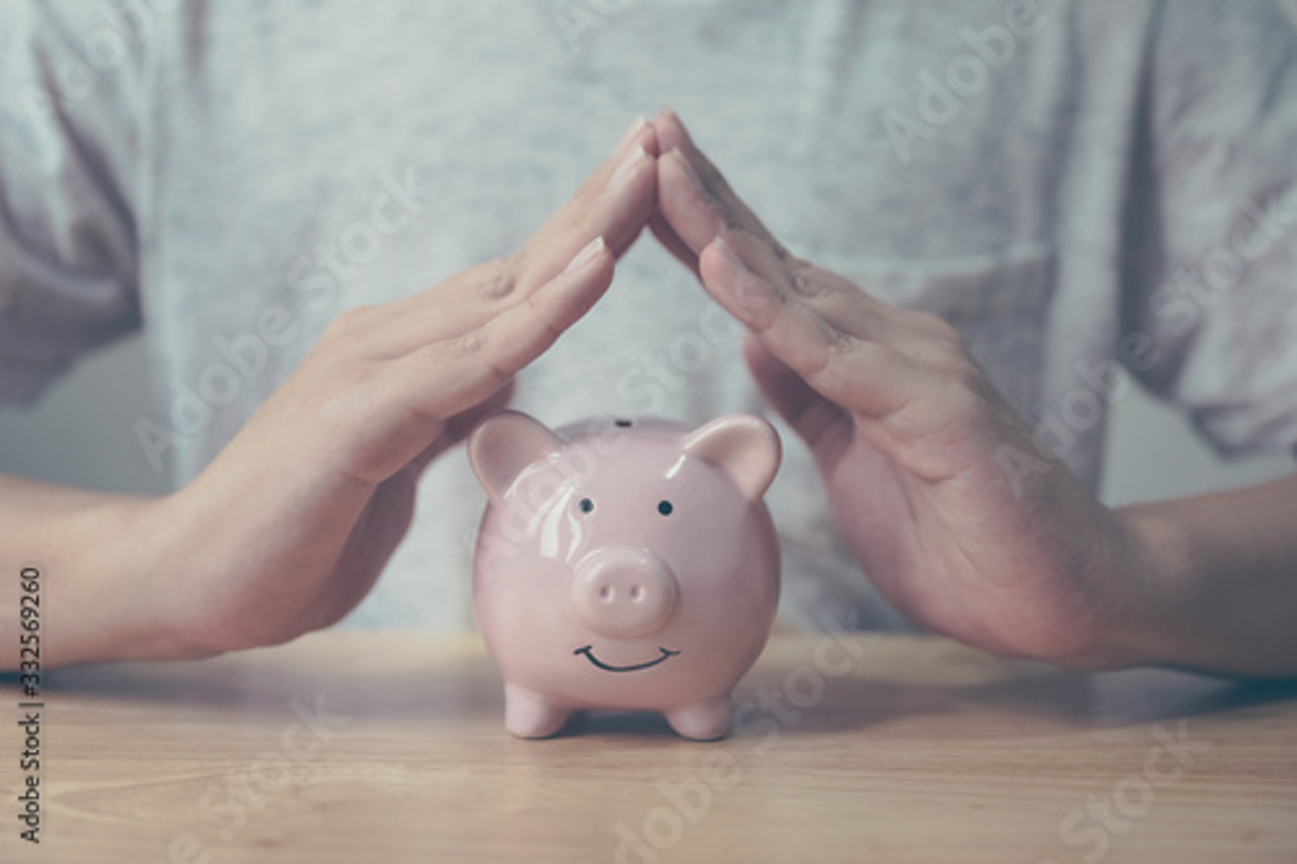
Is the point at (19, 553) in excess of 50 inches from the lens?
No.
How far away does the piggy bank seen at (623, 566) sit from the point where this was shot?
Roughly 18.6 inches.
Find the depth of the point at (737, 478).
19.6 inches.
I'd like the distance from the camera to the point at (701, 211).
Somewhere near 19.9 inches.
